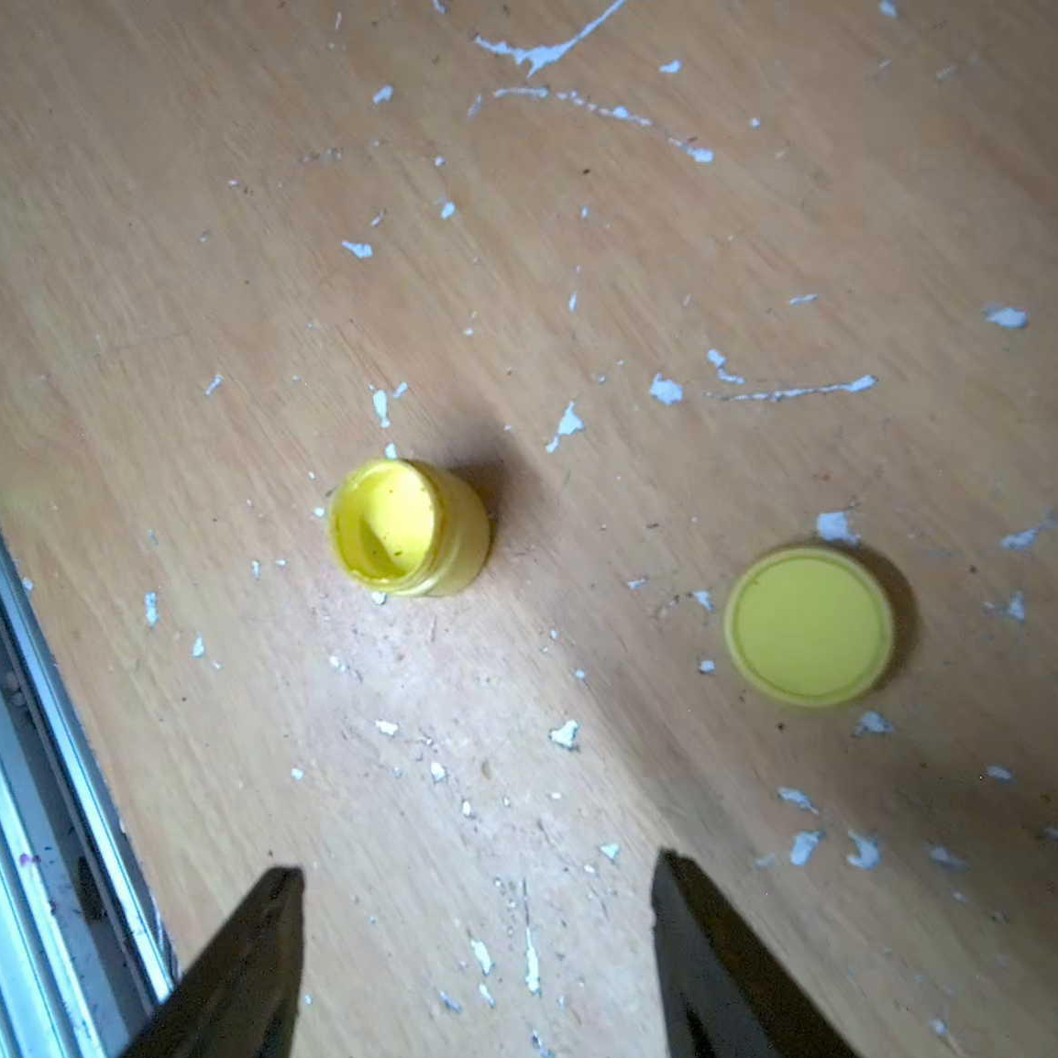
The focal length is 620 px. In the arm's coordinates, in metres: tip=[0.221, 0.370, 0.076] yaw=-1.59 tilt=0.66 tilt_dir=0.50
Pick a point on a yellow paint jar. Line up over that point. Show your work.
Yellow paint jar: pixel (406, 513)
Spot straight below the gripper: (564, 781)
Offset right in the image ≈ -0.033 m
Offset up in the image ≈ 0.064 m
Image right, in the arm's axes = (cos(yaw), sin(yaw)) = (cos(-1.59), sin(-1.59)) = (-0.019, -1.000)
Image up, in the arm's axes = (-sin(yaw), cos(yaw)) = (1.000, -0.019)
Move = offset right * image right + offset up * image up = -0.033 * (-0.019, -1.000) + 0.064 * (1.000, -0.019) = (0.065, 0.032) m
Goal = tip + move = (0.221, 0.370) + (0.065, 0.032) = (0.286, 0.402) m
Distance to move = sqrt(0.065^2 + 0.032^2) = 0.072 m
Lined up already (within 0.02 m)? 0.072 >= 0.02, so no
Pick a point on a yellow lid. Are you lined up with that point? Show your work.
Yellow lid: pixel (810, 609)
Spot straight below the gripper: (564, 781)
Offset right in the image ≈ 0.057 m
Offset up in the image ≈ 0.042 m
Image right, in the arm's axes = (cos(yaw), sin(yaw)) = (cos(-1.59), sin(-1.59)) = (-0.019, -1.000)
Image up, in the arm's axes = (-sin(yaw), cos(yaw)) = (1.000, -0.019)
Move = offset right * image right + offset up * image up = 0.057 * (-0.019, -1.000) + 0.042 * (1.000, -0.019) = (0.041, -0.058) m
Goal = tip + move = (0.221, 0.370) + (0.041, -0.058) = (0.262, 0.312) m
Distance to move = sqrt(0.041^2 + (-0.058)^2) = 0.071 m
Lined up (within 0.02 m)? 0.071 >= 0.02, so no
